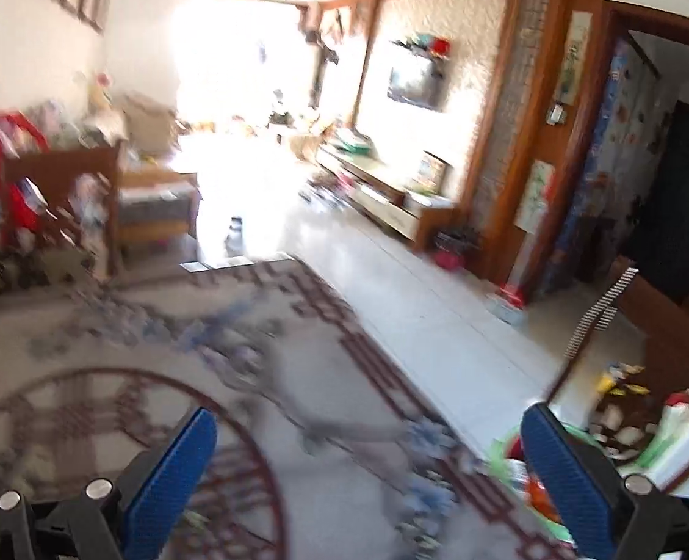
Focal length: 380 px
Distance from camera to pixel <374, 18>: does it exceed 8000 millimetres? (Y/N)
N
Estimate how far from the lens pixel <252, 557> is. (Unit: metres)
0.272
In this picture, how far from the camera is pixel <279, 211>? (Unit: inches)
125.9
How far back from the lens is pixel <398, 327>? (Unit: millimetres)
1975
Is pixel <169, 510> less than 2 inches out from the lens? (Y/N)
N
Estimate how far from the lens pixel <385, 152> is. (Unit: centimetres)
365.3
